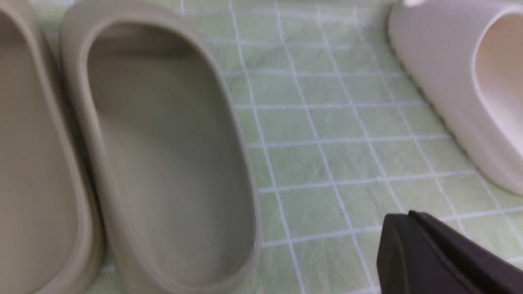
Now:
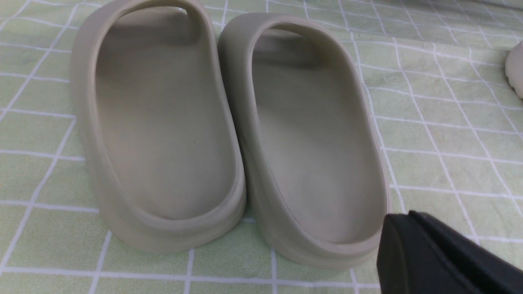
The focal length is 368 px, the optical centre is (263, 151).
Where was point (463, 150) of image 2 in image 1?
[342, 133]
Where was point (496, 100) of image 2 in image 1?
[377, 69]
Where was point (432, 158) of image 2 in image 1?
[312, 148]
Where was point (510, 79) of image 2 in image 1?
[392, 40]
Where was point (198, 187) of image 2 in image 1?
[36, 247]
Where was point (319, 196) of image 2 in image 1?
[187, 227]
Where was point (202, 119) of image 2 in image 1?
[36, 153]
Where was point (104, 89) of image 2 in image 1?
out of view
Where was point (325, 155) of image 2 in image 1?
[194, 173]
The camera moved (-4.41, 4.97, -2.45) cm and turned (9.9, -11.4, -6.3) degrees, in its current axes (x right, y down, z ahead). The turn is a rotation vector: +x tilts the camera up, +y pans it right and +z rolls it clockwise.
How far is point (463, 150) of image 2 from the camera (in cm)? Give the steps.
Same point in image 1: (342, 133)
Lens distortion: small
Corrected for the turn = (342, 133) rotated by (-9.9, 11.4, 6.3) degrees = (422, 212)
Shift in y = 212 − 150 = 62 px
Pixels from centre = 212 − 151 = 61 px
Depth = (focal length × move down − pixels from centre × move ahead) / shift = (368 × 4.97 − 61 × (-2.45)) / 62 = (1828.96 − (-149.45)) / 62 = 1978.41 / 62 = 31.9 cm
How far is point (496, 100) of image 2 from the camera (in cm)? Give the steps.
Same point in image 1: (377, 69)
Lens distortion: small
Corrected for the turn = (377, 69) rotated by (-9.9, 11.4, 6.3) degrees = (466, 148)
Shift in y = 148 − 100 = 48 px
Pixels from centre = 148 − 151 = -3 px
Depth = (focal length × move down − pixels from centre × move ahead) / shift = (368 × 4.97 − (-3) × (-2.45)) / 48 = (1828.96 − 7.35) / 48 = 1821.61 / 48 = 38.0 cm
